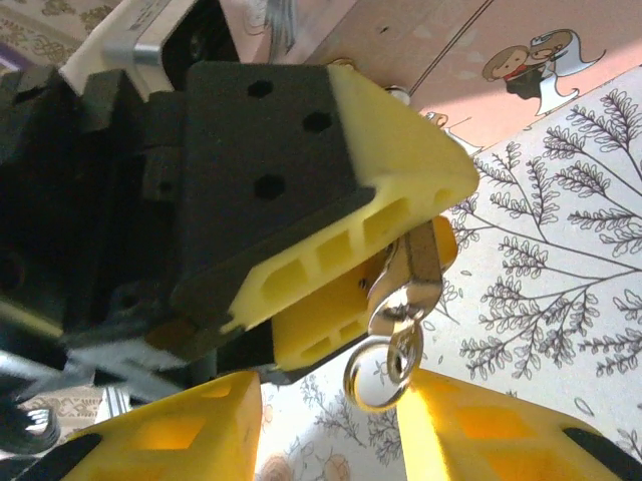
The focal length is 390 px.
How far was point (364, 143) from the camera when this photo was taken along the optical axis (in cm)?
7.2

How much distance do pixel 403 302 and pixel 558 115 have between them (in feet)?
0.338

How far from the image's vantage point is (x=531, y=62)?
12.5 centimetres

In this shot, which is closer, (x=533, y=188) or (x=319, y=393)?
(x=533, y=188)

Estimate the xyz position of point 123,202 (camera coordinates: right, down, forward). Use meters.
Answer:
(-0.040, -0.007, 0.078)

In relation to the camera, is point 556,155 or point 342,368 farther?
point 342,368

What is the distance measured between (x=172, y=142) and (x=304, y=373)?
7.6 centimetres

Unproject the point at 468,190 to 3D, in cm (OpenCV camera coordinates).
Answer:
(3.3, -1.1, 8.8)

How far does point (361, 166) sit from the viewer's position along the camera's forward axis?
0.069 metres

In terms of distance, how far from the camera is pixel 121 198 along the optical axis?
0.256 ft

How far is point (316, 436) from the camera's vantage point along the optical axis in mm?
204

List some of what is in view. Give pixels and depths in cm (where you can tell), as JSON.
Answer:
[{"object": "floral table cover", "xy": [562, 301], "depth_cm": 12.4}, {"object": "shiny silver metal key ring", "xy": [373, 379]}, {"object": "matt black plastic housing", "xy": [261, 140], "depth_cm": 7.5}]

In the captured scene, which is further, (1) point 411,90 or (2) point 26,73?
(1) point 411,90

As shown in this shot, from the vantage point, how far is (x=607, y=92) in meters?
0.128

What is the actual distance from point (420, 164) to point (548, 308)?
0.084 m

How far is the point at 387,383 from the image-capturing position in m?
0.174

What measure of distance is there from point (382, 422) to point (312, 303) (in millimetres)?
92

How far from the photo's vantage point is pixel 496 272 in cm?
14.5
